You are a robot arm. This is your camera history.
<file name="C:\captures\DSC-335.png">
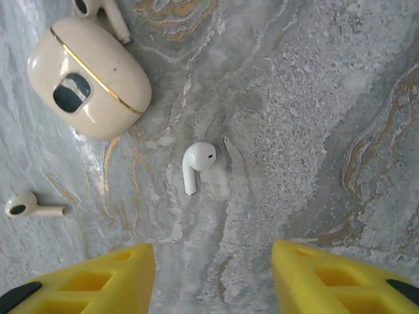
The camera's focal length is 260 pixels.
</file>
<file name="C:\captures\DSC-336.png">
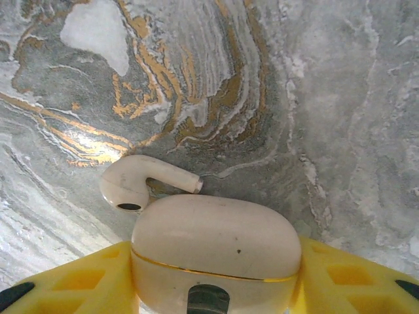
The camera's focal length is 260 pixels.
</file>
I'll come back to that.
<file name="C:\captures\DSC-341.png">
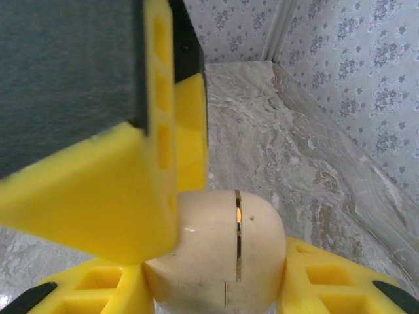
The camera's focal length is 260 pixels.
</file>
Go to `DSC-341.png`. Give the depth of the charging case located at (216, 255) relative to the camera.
~0.066m.

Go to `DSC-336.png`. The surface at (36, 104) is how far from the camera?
~0.083m.

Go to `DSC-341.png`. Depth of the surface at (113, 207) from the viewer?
~0.051m.

